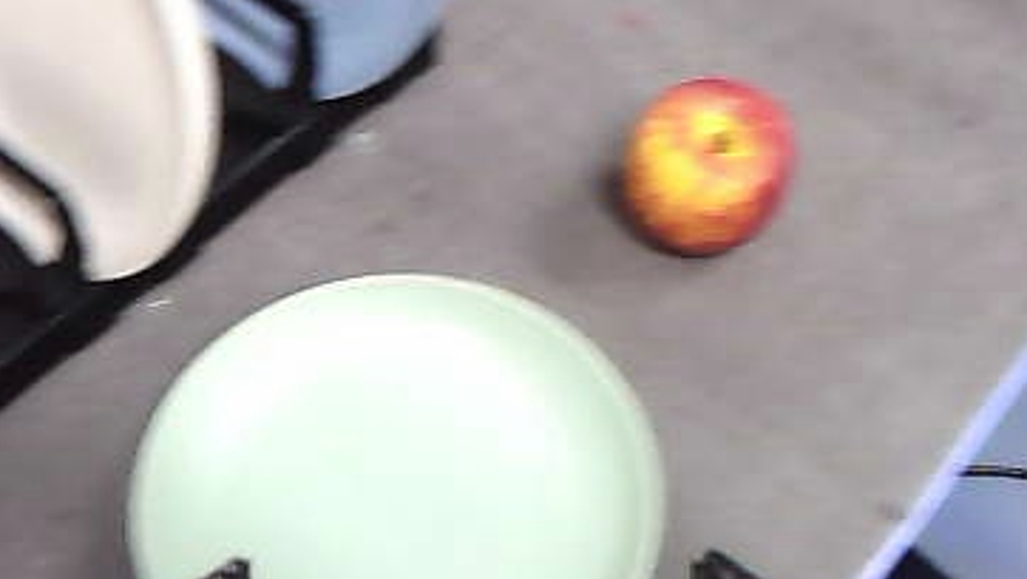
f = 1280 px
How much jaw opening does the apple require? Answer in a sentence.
In reality, the apple is 71 mm wide.
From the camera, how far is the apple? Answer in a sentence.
In camera coordinates, the apple has a depth of 555 mm.
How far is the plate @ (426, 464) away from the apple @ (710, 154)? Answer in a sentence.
The straight-line distance between the plate @ (426, 464) and the apple @ (710, 154) is 181 mm.
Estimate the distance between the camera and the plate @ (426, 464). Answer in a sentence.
In this image, the depth of the plate @ (426, 464) is roughly 522 mm.
